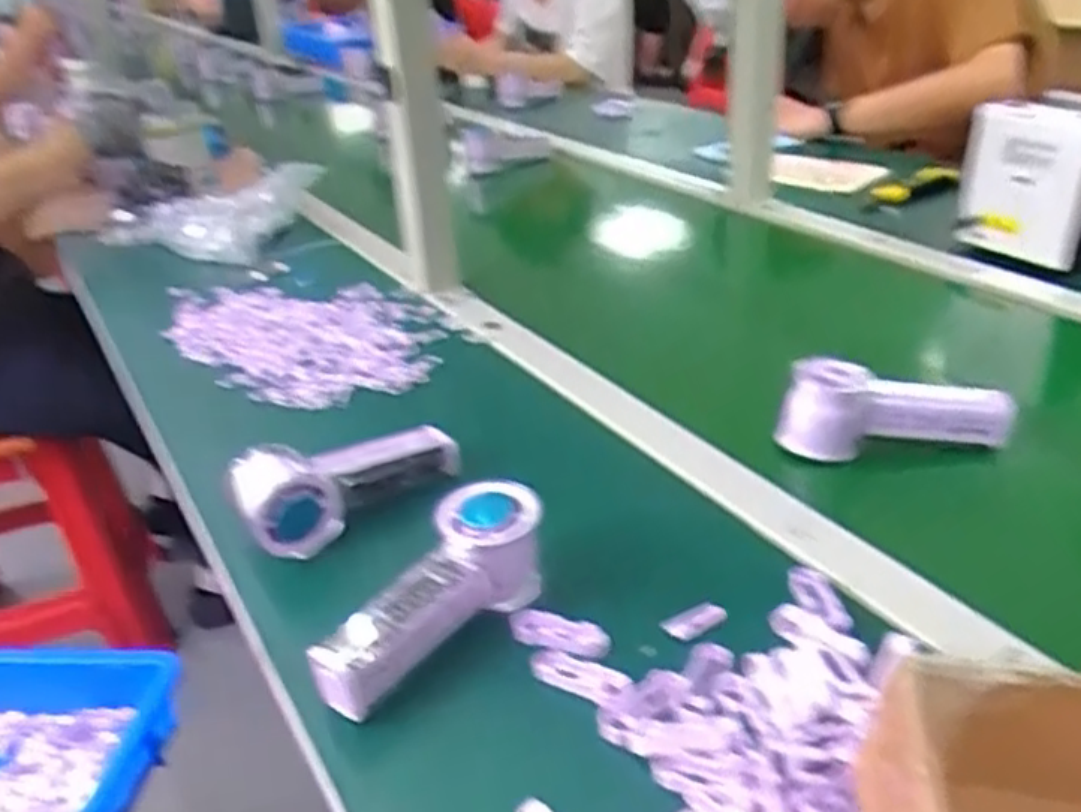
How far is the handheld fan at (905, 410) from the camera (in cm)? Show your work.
Endpoints: (782, 402), (1005, 445)
Real span ≈ 16.8 cm
Apparent span = √((1005 - 782)² + (445 - 402)²) = 227 px
Focal length ≈ 920 px
Distance = focal length · real span / apparent span = 920 · 16.8 / 227 = 68.1 cm
